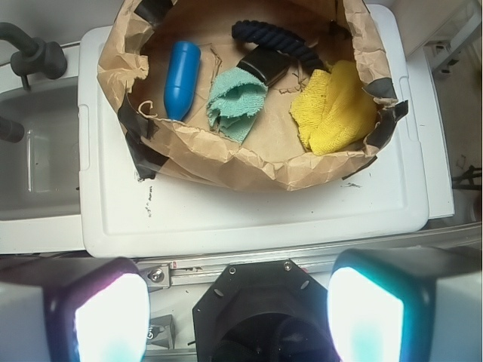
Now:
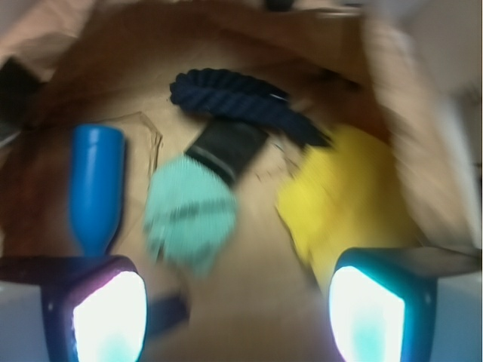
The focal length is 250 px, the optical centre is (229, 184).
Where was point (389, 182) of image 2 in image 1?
[362, 87]
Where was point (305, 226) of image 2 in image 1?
[308, 121]
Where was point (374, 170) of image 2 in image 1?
[353, 81]
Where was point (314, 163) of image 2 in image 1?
[317, 80]
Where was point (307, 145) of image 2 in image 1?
[313, 70]
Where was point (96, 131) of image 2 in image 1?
[187, 44]
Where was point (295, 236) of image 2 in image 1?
[301, 128]
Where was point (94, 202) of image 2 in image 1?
[181, 85]
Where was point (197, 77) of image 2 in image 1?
[249, 23]
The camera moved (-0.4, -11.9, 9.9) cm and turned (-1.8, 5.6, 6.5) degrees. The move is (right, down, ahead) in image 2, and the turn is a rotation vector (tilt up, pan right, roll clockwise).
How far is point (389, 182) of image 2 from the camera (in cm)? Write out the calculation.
In image 1: (362, 87)
Lens distortion: too large to triangulate
Depth by eye ≈ 15.4 cm
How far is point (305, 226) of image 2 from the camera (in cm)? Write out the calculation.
In image 1: (308, 121)
Lens distortion: small
With the camera's turn undone = (308, 121) rotated by (1.8, -5.6, -6.5) degrees = (275, 107)
Parallax in y = 107 - 226 = -119 px
Pixels from centre = 107 - 184 = -77 px
Depth = (focal length · move down - pixels from centre · move ahead) / parallax = (250 · (-11.9) - (-77) · 9.9) / (-119) = (-2975 - (-762.3)) / (-119) = -2212.7 / (-119) = 18.6 cm
